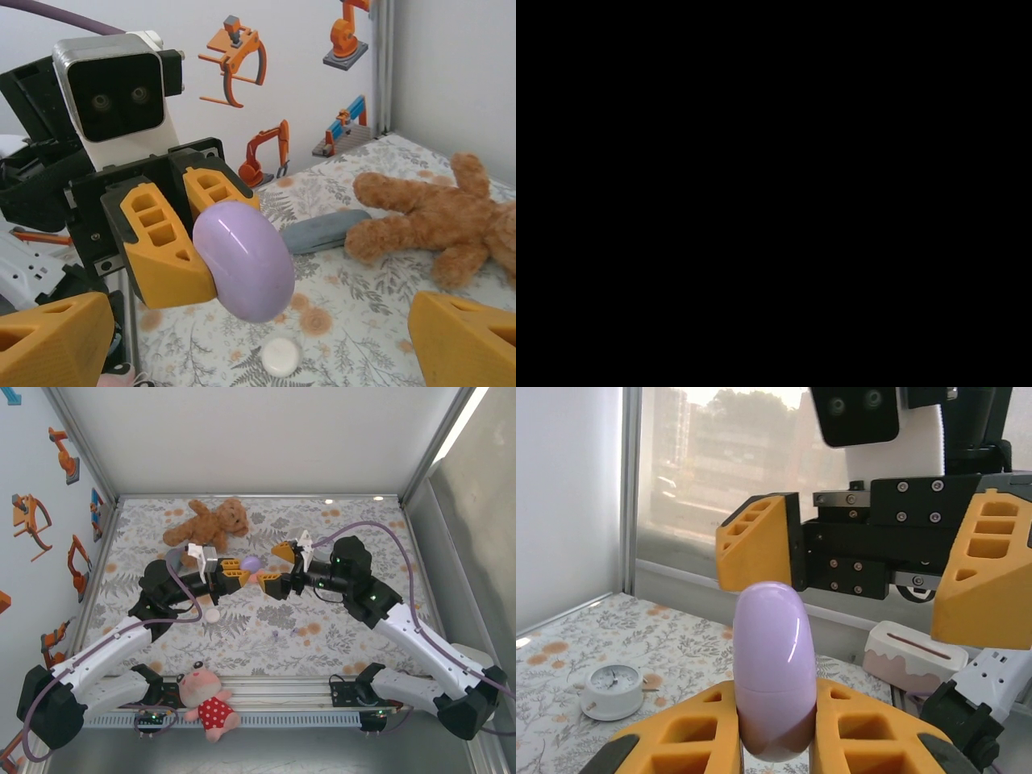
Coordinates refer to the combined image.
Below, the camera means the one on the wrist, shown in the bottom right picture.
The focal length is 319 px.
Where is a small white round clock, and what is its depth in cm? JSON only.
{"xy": [611, 691], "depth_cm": 45.3}
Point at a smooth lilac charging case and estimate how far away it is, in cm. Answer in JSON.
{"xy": [774, 669], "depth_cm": 7.1}
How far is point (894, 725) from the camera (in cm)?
6.4
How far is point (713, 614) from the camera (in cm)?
91.5
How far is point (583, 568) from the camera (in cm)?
77.8
